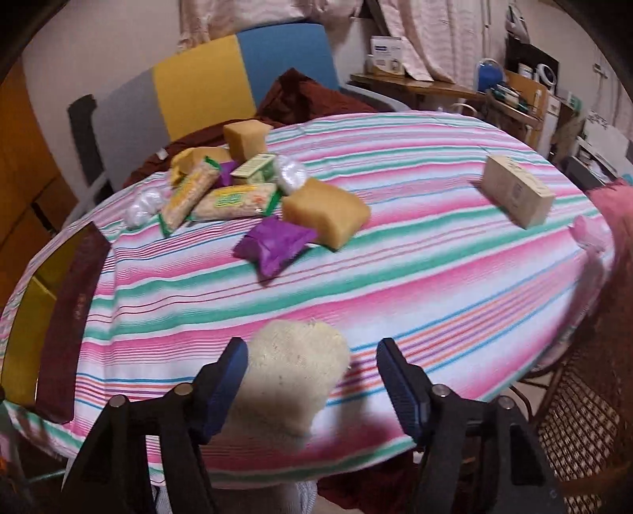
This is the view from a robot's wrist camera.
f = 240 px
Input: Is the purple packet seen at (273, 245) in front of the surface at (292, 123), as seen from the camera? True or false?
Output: true
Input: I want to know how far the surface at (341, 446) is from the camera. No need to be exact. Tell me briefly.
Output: 12 centimeters from the camera.
